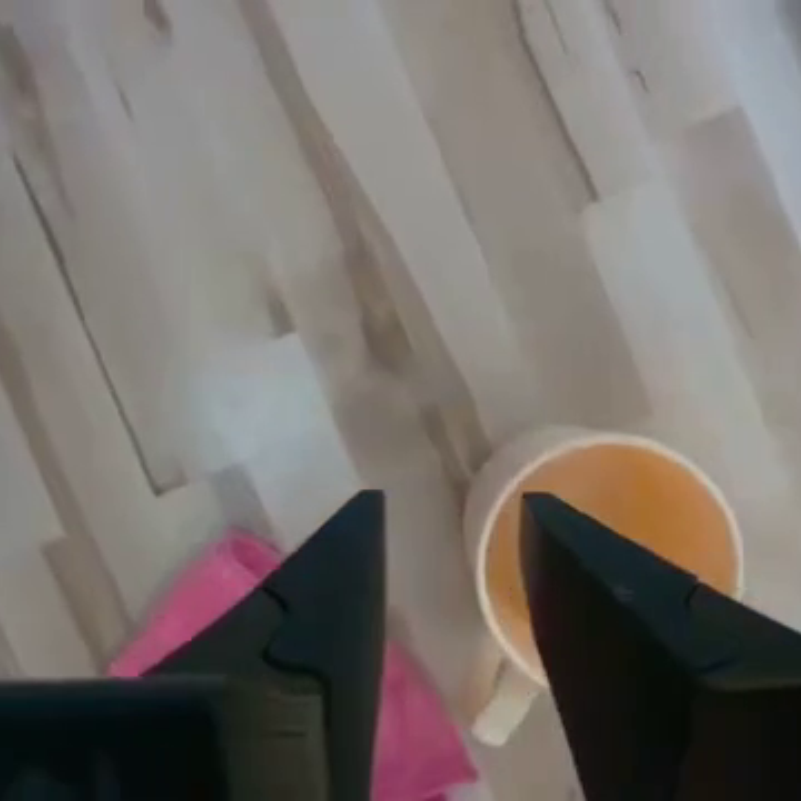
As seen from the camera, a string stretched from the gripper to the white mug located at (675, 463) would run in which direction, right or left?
right

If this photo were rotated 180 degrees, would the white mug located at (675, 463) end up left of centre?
yes

